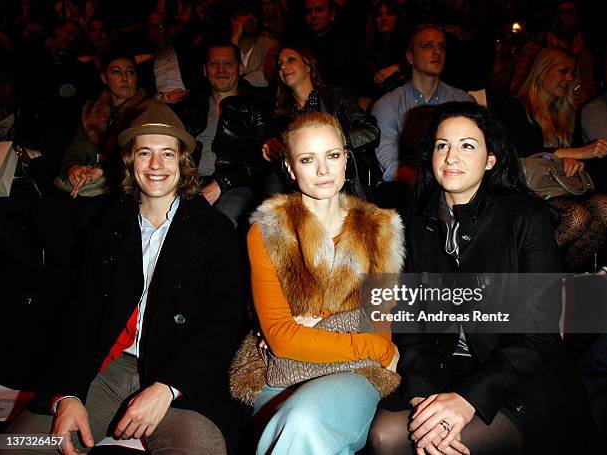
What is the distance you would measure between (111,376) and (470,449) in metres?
1.44

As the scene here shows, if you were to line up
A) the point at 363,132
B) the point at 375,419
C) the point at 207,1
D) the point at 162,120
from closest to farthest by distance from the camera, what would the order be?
the point at 375,419 < the point at 162,120 < the point at 363,132 < the point at 207,1

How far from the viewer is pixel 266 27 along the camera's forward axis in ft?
20.5

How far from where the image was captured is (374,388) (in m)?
2.10

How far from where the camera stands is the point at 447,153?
2.27m

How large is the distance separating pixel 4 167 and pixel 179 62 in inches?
84.9

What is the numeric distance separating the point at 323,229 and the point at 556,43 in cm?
422

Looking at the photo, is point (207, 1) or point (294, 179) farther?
point (207, 1)

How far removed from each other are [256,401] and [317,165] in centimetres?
99

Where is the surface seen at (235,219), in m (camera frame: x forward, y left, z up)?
(3.56, 0.45, 0.05)

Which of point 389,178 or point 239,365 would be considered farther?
point 389,178

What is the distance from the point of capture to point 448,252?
2271 mm

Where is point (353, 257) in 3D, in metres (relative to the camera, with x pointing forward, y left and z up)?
(2.20, -0.20, -0.12)

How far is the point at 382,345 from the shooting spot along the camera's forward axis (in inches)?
82.9

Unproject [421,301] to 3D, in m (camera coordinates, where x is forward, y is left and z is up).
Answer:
(2.27, -0.49, -0.31)

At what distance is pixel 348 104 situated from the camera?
3.65 meters

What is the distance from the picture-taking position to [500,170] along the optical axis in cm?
236

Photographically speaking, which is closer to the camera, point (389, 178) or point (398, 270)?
point (398, 270)

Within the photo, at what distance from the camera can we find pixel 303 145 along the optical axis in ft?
7.39

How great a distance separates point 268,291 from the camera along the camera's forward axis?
7.13 ft

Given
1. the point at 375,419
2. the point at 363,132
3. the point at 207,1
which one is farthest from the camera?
the point at 207,1

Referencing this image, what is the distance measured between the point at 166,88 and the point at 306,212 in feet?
12.3

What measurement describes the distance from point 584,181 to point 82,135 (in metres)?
3.70
